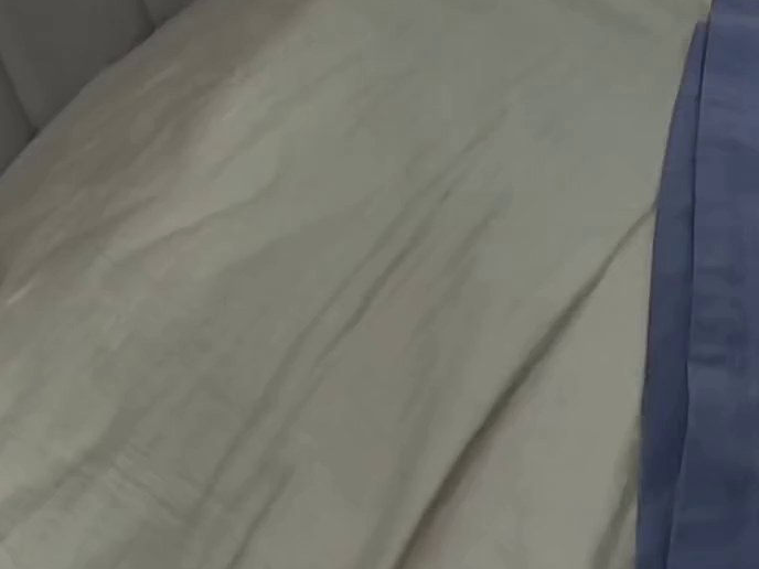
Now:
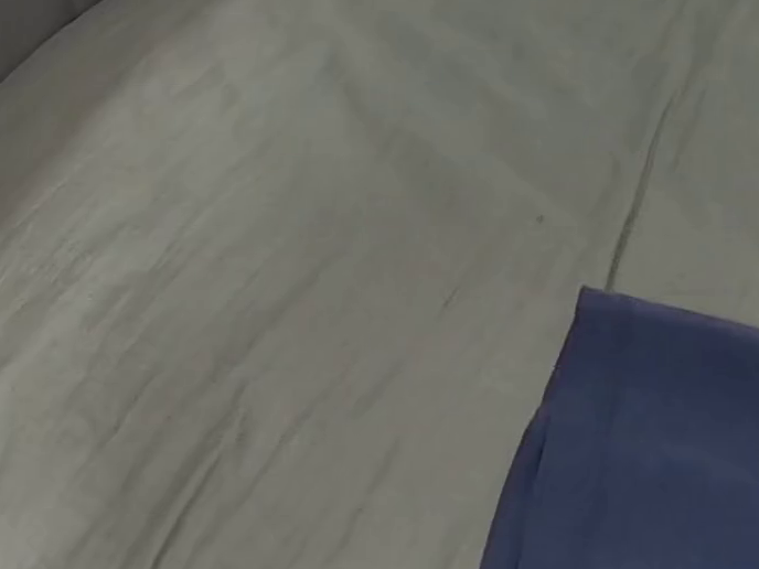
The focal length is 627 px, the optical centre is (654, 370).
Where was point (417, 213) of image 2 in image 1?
[612, 34]
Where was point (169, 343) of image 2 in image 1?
[436, 98]
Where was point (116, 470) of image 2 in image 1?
[402, 159]
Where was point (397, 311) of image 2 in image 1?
[614, 76]
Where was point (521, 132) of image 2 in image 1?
out of view
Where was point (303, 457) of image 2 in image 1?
[564, 139]
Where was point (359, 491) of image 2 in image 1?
[610, 152]
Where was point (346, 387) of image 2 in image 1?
[588, 108]
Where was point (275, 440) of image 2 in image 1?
[539, 133]
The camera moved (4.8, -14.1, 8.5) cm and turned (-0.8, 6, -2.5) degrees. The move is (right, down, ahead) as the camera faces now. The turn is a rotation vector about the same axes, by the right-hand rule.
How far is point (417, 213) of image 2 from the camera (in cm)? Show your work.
Same point in image 1: (612, 34)
Lens distortion: too large to triangulate
Estimated depth ~ 24.8 cm
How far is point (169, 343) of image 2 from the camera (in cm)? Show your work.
Same point in image 1: (436, 98)
Lens distortion: too large to triangulate
Estimated depth ~ 19.4 cm
